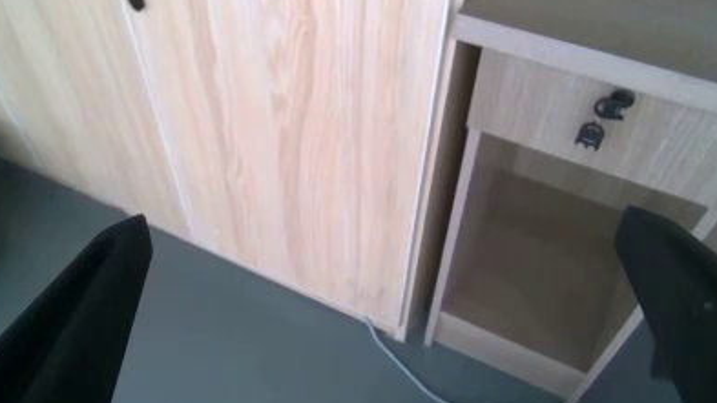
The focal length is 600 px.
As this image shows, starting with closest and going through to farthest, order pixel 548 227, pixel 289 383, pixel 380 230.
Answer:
pixel 380 230 < pixel 289 383 < pixel 548 227

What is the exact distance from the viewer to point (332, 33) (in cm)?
70.2

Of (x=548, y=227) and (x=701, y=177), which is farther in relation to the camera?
(x=548, y=227)

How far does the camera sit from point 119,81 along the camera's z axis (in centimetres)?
91.7

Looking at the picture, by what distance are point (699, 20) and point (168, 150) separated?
736mm

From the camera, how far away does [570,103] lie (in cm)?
64.5

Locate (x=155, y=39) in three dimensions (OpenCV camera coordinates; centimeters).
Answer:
(-27.3, -21.8, 82.7)

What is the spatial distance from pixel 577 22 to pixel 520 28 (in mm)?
58

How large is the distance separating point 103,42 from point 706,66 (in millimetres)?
752

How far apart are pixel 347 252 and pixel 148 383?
0.44m

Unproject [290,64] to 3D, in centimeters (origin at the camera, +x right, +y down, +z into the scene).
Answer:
(-8.3, -16.5, 75.6)

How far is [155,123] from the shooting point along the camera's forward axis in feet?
3.11

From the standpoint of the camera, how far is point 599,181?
1159mm

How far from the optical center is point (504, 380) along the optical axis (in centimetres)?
109.2

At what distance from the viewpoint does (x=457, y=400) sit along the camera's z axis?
1.06 m

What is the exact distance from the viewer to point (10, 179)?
1.31 m

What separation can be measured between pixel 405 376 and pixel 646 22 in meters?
0.70

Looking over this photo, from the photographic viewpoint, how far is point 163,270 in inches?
47.16

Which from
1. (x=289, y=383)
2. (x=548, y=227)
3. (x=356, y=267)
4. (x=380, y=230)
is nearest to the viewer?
(x=380, y=230)

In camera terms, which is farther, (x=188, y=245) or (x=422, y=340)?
(x=188, y=245)

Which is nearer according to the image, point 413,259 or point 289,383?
point 413,259

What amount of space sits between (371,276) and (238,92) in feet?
1.18

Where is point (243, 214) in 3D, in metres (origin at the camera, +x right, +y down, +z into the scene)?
(-0.192, 0.023, 1.009)
